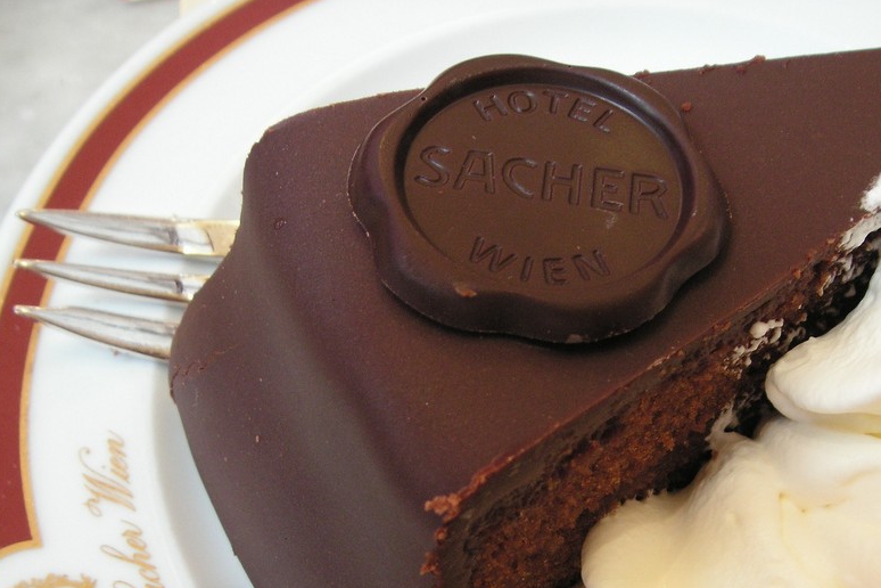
> I'd like the distance from the camera to the silver fork seen at (128, 279).
177 millimetres
> Tell me how wide the silver fork seen at (128, 279) is.
19 millimetres
> i wonder if the round chocolate seal seen at (536, 199) is wider than 30 millimetres
yes
> Estimate the fork tine seen at (142, 230)'s real width, not how big it looks in the image.
4 millimetres
> What is the distance between the camera and the fork tine seen at (142, 230)?
179 millimetres
